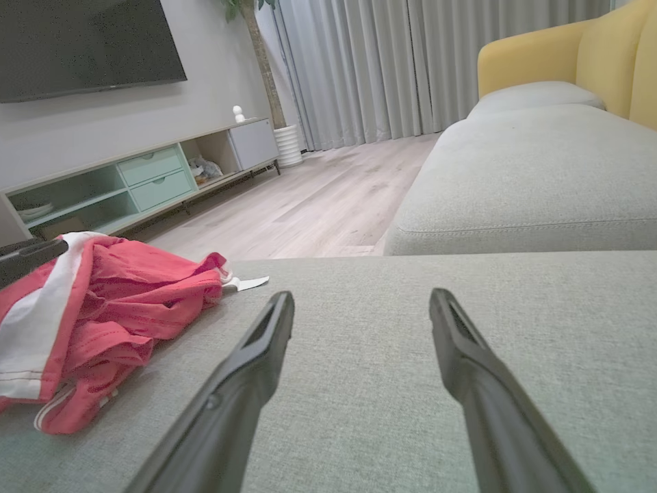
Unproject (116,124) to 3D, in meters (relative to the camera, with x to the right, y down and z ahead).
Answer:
(-1.312, -0.753, 2.240)

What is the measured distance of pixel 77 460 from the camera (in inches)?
8.29

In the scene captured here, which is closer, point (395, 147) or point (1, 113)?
point (1, 113)

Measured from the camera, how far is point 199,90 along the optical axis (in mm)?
2800

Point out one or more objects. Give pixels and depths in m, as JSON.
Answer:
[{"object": "garment", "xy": [124, 301], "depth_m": 0.290}, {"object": "low cabinet", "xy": [124, 185], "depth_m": 1.985}]

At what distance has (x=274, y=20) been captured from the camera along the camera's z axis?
141.93 inches

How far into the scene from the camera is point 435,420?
165mm

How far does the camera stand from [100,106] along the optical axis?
215.9 centimetres

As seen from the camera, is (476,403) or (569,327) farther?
(569,327)

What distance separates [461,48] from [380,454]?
11.762ft

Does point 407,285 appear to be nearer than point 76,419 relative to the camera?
No

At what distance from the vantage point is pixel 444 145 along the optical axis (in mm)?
962

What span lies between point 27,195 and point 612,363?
7.554ft

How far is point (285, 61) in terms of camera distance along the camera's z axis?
12.321ft

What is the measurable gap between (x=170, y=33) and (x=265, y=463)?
304.5 centimetres

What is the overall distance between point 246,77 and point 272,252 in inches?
94.41

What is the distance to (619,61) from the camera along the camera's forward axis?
1163 mm

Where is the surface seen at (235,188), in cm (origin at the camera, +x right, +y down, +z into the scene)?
(-77.9, -48.4, 298.6)
